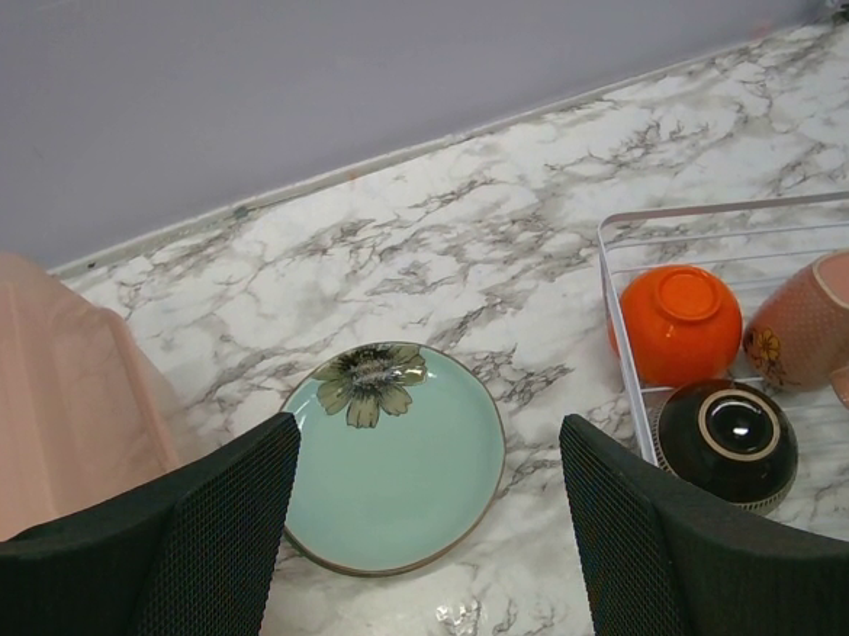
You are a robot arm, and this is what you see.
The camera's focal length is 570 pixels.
Prompt: Suppose the glossy orange bowl at (682, 315) gets nudged to the left in the picture; would it end up more centred?
Response: Yes.

Prompt: Pushed sideways the long way to the frame's border, which border does the dark bowl at (724, 436) hit, right or left?
Response: Left.

